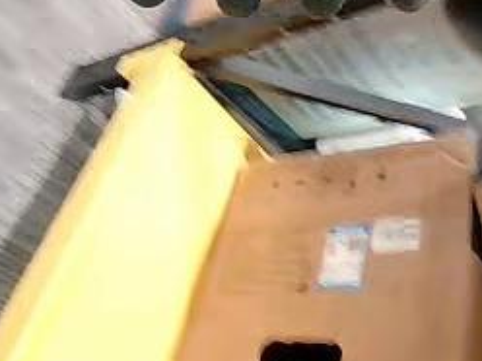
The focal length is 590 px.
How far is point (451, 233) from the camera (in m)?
0.493
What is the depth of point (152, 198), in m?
0.582
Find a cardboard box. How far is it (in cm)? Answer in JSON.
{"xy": [343, 272], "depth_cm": 52.1}
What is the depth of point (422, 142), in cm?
57.3
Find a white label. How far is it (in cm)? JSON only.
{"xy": [393, 235], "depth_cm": 51.9}
